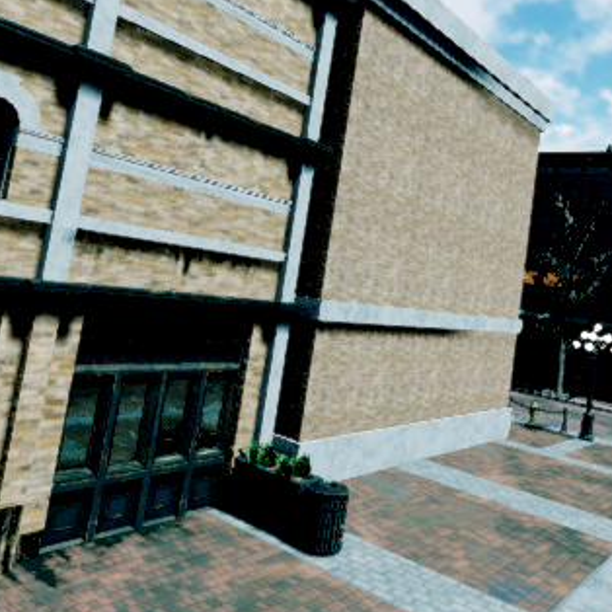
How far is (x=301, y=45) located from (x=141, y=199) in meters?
4.07

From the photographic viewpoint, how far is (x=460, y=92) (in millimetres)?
14636

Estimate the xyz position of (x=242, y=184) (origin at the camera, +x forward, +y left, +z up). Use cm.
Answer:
(1011, 97, 201)

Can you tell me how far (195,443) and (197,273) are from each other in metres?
2.69

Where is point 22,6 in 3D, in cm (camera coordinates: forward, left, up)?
(740, 325, 351)

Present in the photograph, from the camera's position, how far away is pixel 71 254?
8.17 m

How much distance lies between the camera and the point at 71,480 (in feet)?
29.8

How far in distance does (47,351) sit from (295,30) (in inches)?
252

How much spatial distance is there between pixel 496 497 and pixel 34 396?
351 inches

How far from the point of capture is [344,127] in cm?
1182

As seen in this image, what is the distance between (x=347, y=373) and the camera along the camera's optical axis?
42.2 ft

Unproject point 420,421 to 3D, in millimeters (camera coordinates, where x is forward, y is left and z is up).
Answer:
(15132, -2810, -2696)

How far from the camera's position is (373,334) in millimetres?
13300

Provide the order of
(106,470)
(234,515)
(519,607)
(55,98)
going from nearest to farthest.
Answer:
1. (55,98)
2. (519,607)
3. (106,470)
4. (234,515)

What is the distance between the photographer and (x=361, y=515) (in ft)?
36.7

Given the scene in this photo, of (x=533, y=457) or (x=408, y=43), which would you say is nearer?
(x=408, y=43)

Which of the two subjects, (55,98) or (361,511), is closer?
(55,98)

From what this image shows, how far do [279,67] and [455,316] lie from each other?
8015 mm

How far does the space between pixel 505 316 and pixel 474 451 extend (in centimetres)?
402

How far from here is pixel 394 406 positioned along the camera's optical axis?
14243 millimetres

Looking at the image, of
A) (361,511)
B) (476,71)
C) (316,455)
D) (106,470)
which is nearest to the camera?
(106,470)

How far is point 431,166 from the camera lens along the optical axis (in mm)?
14103

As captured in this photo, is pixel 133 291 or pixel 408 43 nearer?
pixel 133 291
